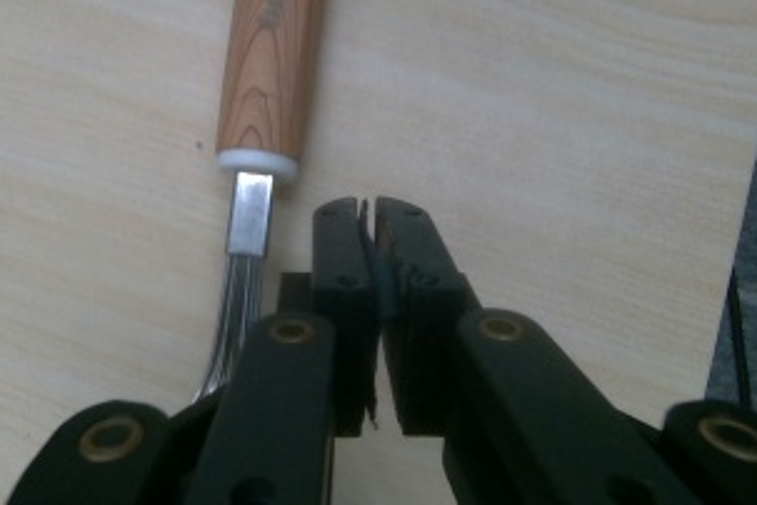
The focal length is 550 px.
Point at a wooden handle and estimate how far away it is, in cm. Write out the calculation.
Location: (268, 86)
Edges: (231, 29), (315, 41)
Size in pixels = √((315 − 231)² + (41 − 29)²) = 85 px
Physical size ≈ 2.3 cm
Depth = focal length × physical size ÷ size in pixels = 550 × 2.3 ÷ 85 = 14.9 cm
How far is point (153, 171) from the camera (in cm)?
15.7
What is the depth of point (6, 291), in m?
0.157
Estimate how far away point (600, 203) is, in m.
0.150
